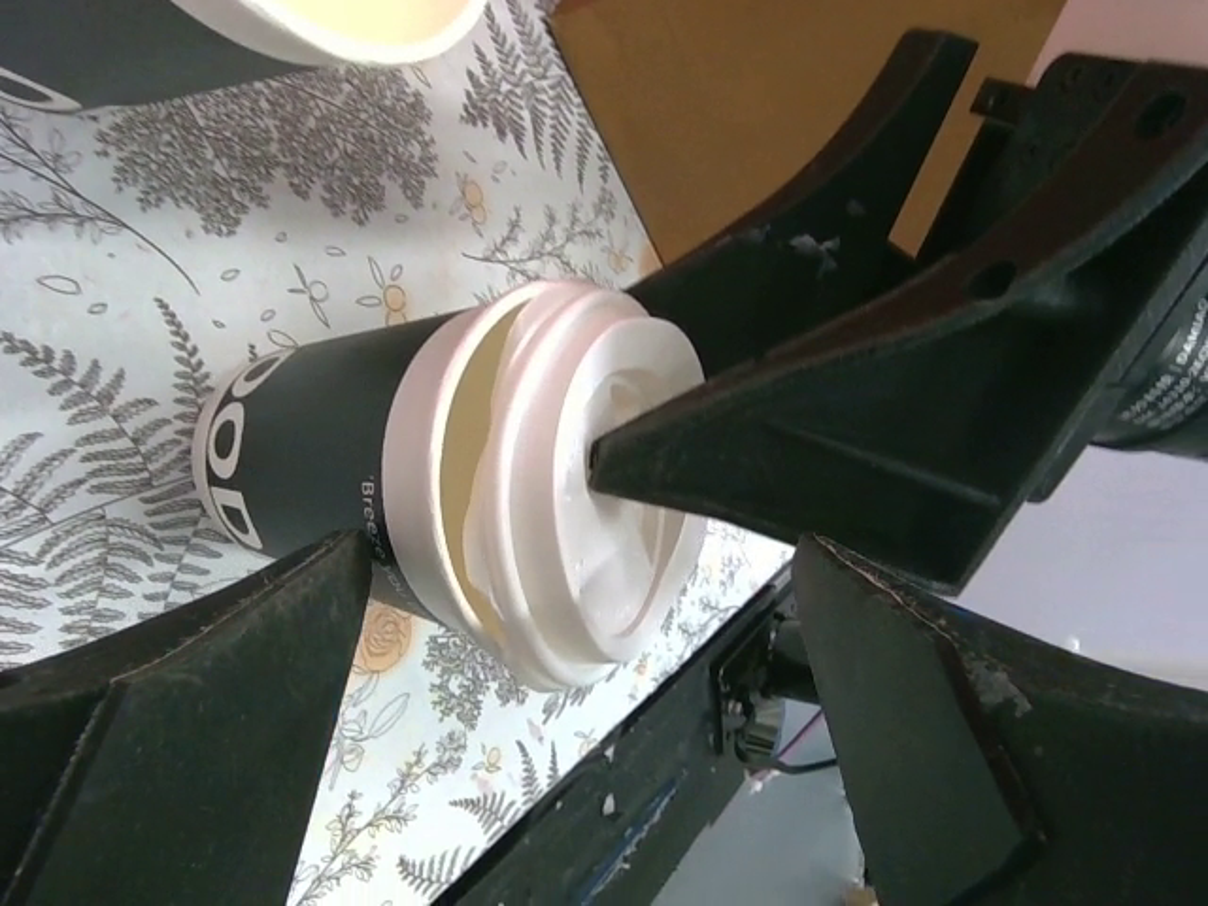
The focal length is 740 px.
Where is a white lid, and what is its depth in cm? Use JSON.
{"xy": [580, 570], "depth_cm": 14.8}
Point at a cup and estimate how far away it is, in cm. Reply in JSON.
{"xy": [438, 435], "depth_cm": 13.4}
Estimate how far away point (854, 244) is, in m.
0.19
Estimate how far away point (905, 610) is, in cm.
10.0
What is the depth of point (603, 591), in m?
0.16
